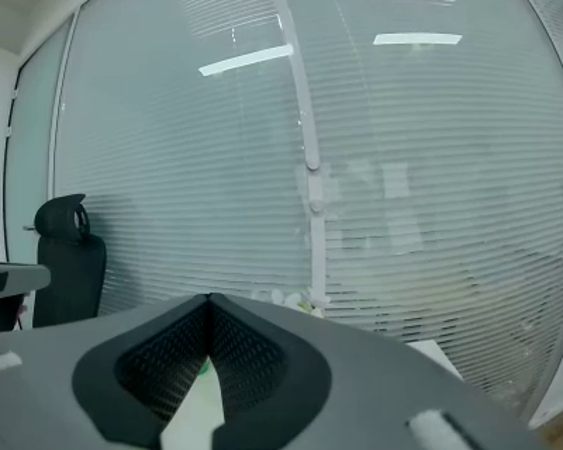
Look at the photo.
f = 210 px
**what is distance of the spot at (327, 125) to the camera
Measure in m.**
around 0.49 m

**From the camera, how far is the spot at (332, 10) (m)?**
around 0.45 m

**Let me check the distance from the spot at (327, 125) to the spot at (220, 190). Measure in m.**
around 0.32 m

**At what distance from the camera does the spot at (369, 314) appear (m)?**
around 0.53 m

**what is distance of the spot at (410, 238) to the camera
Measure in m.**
around 0.51 m

